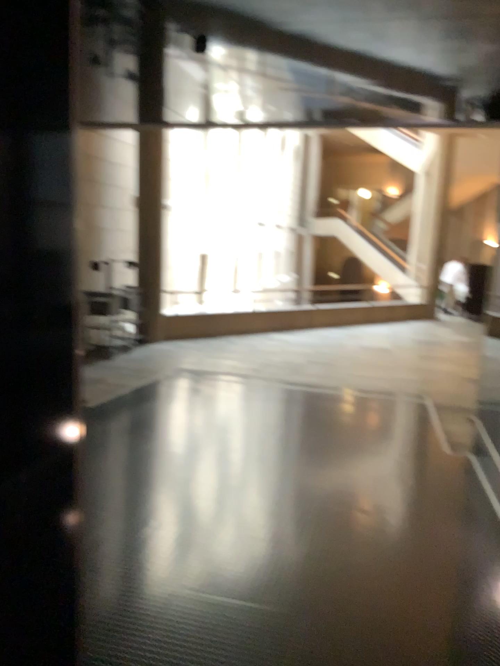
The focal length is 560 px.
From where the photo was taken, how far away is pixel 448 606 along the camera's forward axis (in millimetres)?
2650

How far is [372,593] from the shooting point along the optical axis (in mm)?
2707

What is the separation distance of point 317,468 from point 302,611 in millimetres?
1863

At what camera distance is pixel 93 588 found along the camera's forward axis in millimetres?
2543

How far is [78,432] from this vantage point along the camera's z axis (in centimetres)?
117

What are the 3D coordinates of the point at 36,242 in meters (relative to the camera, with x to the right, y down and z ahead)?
(-0.39, -0.16, 1.02)

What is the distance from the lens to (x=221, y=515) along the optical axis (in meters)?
3.50

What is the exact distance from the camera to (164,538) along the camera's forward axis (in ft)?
10.2

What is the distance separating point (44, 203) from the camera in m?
1.03

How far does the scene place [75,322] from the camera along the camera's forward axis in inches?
44.0

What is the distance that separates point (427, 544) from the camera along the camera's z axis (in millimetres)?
3273

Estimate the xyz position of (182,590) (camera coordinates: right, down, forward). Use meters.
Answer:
(-0.32, 1.21, 2.62)

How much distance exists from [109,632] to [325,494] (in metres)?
1.95

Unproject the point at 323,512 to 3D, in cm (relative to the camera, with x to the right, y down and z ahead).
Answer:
(46, 116, 362)

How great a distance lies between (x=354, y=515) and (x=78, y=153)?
3.08m
